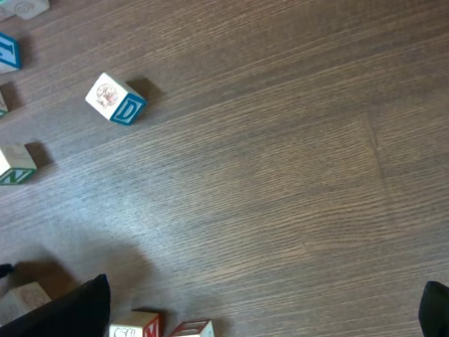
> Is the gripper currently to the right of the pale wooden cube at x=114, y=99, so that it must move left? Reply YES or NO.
YES
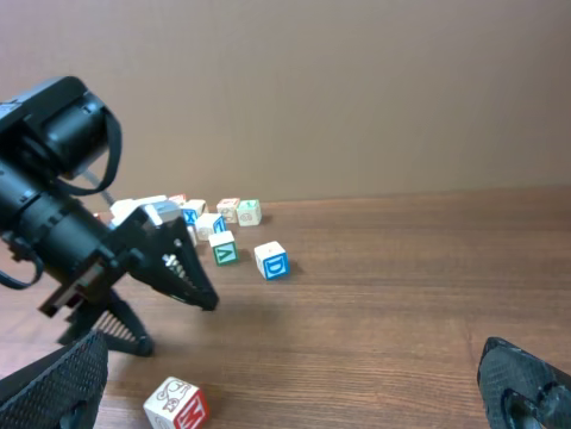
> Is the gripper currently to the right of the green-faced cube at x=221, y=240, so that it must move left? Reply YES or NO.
YES
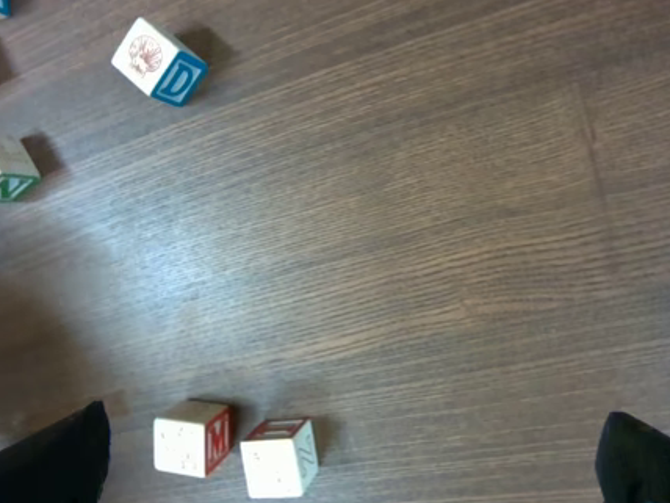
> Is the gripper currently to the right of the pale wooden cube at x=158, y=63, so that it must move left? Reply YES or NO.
YES
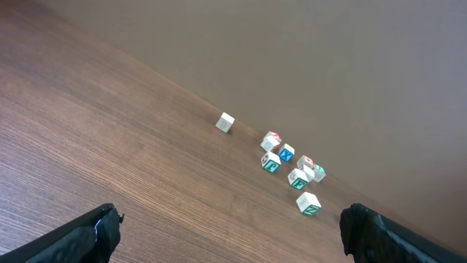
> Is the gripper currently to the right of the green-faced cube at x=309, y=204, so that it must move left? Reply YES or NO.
NO
